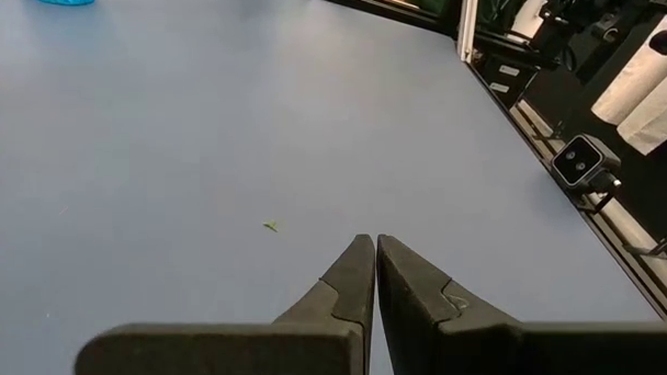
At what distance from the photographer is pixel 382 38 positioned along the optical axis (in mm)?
556

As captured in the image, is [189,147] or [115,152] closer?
[115,152]

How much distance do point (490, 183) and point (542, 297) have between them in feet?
0.414

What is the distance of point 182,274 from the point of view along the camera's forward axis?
0.191 metres

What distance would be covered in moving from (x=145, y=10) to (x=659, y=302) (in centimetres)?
57.4

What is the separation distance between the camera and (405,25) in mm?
650

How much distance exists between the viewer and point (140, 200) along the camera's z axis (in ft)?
0.711

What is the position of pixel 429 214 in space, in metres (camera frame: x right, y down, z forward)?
(0.078, 0.022, 0.285)

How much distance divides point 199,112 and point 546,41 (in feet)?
2.422

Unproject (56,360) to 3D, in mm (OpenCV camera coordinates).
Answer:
(-115, 72, 149)

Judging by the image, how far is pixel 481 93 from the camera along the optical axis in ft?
1.702

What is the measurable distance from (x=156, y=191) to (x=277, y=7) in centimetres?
39.7

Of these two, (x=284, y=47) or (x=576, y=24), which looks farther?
(x=576, y=24)

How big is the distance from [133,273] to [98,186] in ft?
0.218

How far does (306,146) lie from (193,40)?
0.617 feet

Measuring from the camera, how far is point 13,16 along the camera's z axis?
0.311 m

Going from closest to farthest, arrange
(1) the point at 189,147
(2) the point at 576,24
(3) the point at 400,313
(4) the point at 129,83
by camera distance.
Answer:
1. (3) the point at 400,313
2. (1) the point at 189,147
3. (4) the point at 129,83
4. (2) the point at 576,24

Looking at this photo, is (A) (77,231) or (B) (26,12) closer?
(A) (77,231)

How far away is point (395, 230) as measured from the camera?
0.261 m

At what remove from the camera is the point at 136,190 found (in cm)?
22.0

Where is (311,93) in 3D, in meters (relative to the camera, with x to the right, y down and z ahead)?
(-0.023, -0.097, 0.367)

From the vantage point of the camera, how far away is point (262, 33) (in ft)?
1.439

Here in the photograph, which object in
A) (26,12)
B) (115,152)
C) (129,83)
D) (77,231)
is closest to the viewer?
(77,231)
